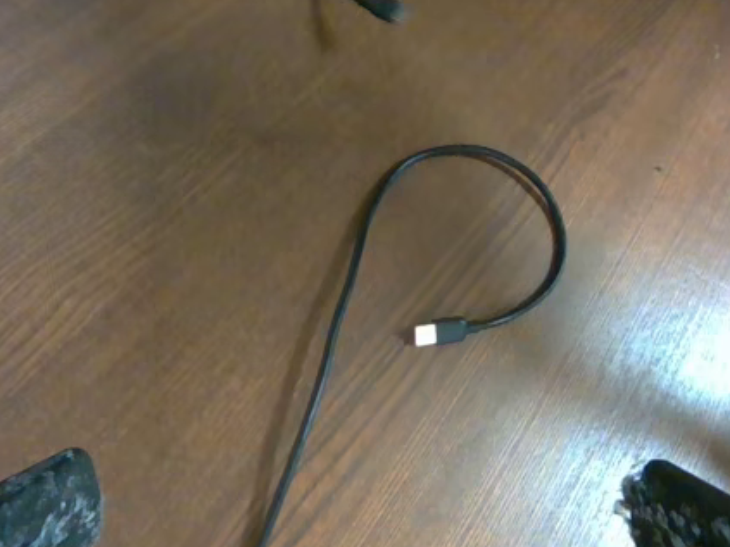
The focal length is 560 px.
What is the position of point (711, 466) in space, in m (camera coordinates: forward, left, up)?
(0.345, -0.220, -0.123)

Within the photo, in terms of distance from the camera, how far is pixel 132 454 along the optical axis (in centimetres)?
28.4

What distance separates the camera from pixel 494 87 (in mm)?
444

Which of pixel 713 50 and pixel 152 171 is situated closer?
pixel 152 171

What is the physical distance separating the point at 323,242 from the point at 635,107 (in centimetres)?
30.3

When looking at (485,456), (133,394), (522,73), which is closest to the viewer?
(133,394)

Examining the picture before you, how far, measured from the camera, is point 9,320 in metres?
0.300

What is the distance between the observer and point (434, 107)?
42.2cm

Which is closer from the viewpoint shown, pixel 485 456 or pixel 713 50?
pixel 485 456

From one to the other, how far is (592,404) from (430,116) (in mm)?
232

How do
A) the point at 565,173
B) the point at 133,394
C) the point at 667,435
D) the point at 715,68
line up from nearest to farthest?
1. the point at 133,394
2. the point at 667,435
3. the point at 565,173
4. the point at 715,68

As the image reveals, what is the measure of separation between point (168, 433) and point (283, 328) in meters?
0.084

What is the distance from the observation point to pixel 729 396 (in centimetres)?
37.0

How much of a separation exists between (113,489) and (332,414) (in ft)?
0.380

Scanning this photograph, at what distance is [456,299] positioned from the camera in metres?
0.358

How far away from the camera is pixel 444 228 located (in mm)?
379

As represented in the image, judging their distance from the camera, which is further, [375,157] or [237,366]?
[375,157]

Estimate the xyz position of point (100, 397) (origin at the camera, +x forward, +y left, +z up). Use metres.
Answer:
(0.293, 0.138, -0.065)

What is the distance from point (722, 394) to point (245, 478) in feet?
1.032

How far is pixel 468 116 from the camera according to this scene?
426mm

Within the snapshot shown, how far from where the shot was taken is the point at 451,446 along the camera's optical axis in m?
0.318

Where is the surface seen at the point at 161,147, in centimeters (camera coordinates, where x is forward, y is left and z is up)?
(36.2, 13.0, 8.0)
